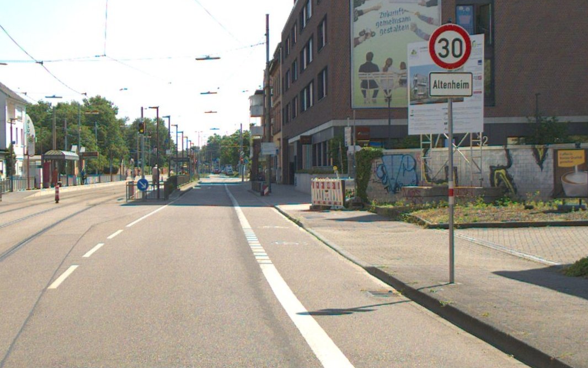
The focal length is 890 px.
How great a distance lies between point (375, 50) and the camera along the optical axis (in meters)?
50.6

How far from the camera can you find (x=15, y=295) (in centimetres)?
1112

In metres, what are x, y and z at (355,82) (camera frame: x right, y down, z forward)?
(3.43, -5.43, 50.63)

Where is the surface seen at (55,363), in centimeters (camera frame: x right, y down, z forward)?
(-193, 138, 712)

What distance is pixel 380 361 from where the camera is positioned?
756 cm

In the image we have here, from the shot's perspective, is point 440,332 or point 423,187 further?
point 423,187

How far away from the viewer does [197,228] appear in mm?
24521

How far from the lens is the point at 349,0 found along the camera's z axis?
50475 millimetres

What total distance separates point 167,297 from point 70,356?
12.6ft

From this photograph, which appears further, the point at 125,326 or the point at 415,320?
the point at 415,320

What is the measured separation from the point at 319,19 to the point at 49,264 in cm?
4287

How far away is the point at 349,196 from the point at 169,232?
13.5 meters

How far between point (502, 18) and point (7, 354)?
46.2 meters

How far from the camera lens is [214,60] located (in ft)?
197

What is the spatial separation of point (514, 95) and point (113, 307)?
43.2 metres

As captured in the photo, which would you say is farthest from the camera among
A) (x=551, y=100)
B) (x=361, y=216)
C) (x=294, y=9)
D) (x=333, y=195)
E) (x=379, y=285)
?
(x=294, y=9)

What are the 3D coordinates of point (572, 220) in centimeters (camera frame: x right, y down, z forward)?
(641, 79, 2121)

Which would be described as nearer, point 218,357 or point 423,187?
point 218,357

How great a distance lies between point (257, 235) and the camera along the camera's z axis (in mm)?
22041

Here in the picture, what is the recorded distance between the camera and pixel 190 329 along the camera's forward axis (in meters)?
8.90

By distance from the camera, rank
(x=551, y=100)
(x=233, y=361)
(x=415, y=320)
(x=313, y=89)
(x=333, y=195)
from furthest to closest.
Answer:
(x=313, y=89) → (x=551, y=100) → (x=333, y=195) → (x=415, y=320) → (x=233, y=361)

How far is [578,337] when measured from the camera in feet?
26.6

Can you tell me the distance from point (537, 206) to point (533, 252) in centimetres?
761
